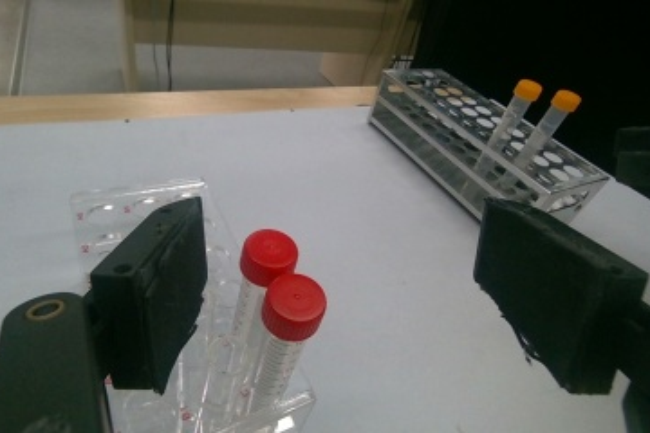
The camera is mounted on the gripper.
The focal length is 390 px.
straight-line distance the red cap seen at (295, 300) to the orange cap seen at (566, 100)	13.8 in
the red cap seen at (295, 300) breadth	0.8 in
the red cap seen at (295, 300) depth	5.1 in
